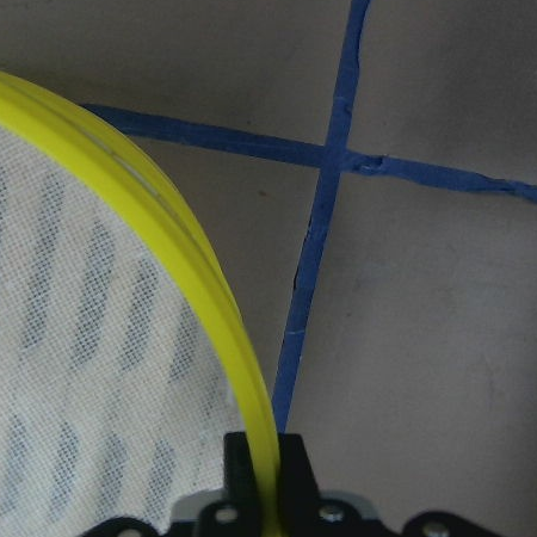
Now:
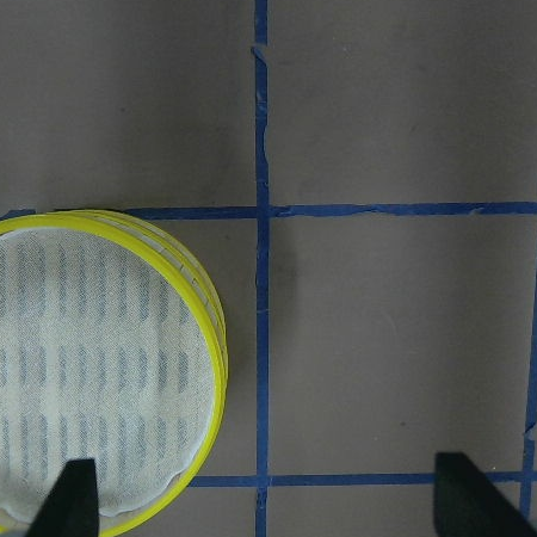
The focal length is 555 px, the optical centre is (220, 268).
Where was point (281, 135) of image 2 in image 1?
[392, 18]
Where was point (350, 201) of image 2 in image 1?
[480, 168]
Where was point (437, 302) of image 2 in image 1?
out of view
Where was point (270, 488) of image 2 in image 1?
out of view
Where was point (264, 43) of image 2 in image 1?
out of view
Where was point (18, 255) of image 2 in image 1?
out of view
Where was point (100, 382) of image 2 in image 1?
out of view
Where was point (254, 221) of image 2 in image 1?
[315, 172]
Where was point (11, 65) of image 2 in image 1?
out of view
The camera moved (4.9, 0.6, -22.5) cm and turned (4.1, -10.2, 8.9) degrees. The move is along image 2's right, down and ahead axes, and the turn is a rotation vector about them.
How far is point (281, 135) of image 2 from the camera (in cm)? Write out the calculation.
Match in image 1: (392, 18)
Lens distortion: small
With the camera's turn undone = (392, 18) rotated by (-4.1, 10.2, -8.9) degrees = (459, 17)
Shift in x = 459 - 281 = 178 px
Pixels from centre = 459 - 220 = 239 px
Depth = (focal length * move right - pixels from centre * move ahead) / shift = (555 * 4.9 - 239 * (-22.5)) / 178 = (2719.5 - (-5377.5)) / 178 = 8097 / 178 = 45.5 cm
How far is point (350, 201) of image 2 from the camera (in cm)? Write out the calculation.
Match in image 1: (480, 168)
Lens distortion: small
With the camera's turn undone = (480, 168) rotated by (-4.1, 10.2, -8.9) degrees = (590, 150)
Shift in x = 590 - 350 = 240 px
Pixels from centre = 590 - 220 = 370 px
Depth = (focal length * move right - pixels from centre * move ahead) / shift = (555 * 4.9 - 370 * (-22.5)) / 240 = (2719.5 - (-8325)) / 240 = 11044.5 / 240 = 46.0 cm
